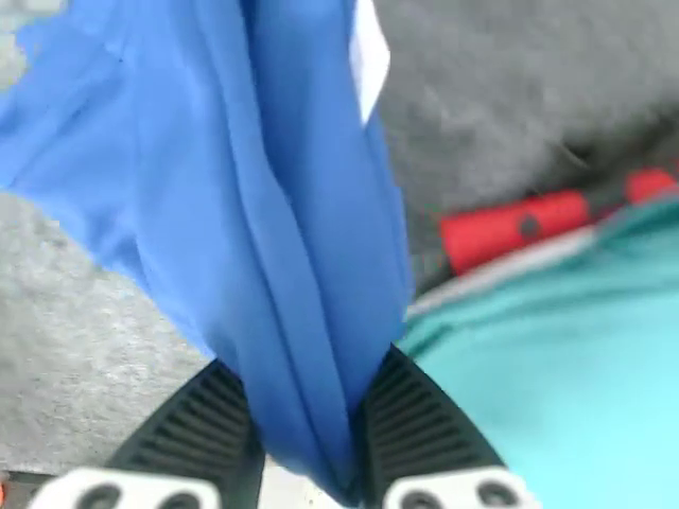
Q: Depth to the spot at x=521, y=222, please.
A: ~18.5 cm.
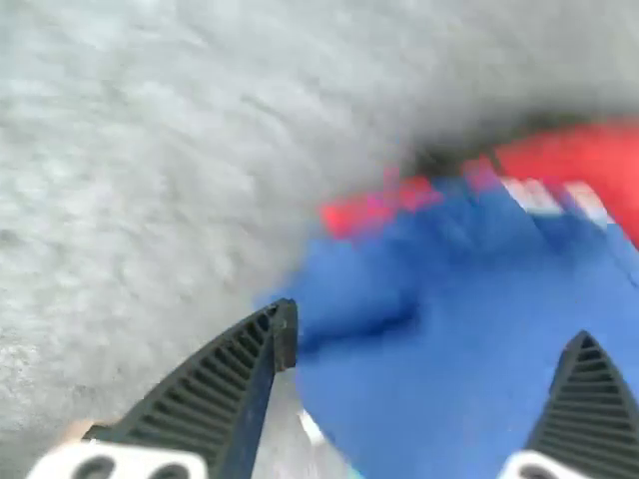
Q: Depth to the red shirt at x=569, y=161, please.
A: ~20.2 cm.
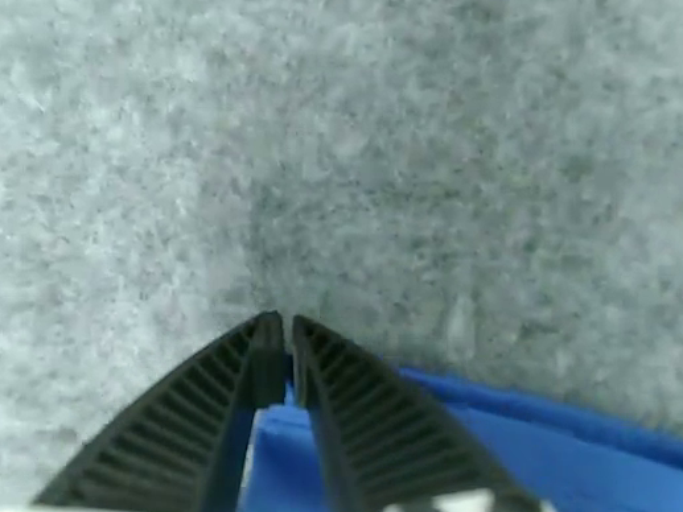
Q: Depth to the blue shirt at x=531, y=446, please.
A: ~13.0 cm.
